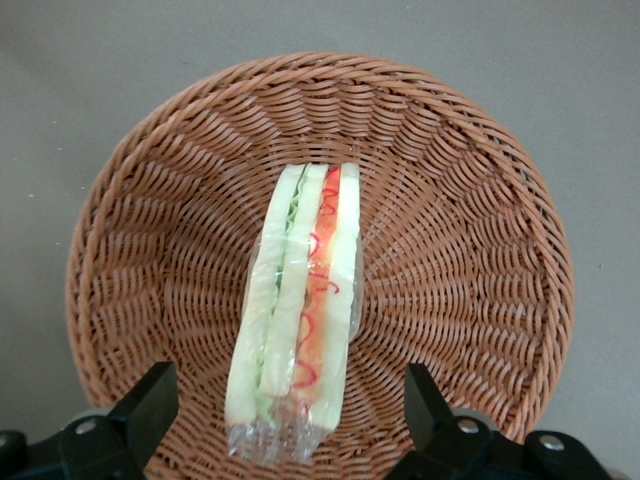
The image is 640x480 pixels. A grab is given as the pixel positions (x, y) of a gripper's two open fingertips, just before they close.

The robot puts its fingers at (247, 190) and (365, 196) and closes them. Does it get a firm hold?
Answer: No

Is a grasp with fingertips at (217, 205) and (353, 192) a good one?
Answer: No

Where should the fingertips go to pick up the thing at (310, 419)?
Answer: [[222, 320], [367, 328]]

